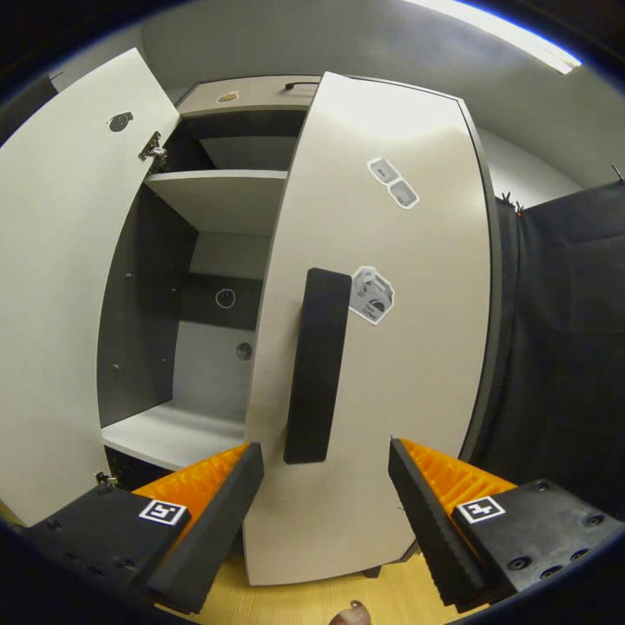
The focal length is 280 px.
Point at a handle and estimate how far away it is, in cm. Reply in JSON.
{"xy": [321, 339], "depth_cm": 16.6}
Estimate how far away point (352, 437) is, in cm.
22.4
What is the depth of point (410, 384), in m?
0.24
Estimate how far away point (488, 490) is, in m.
0.07
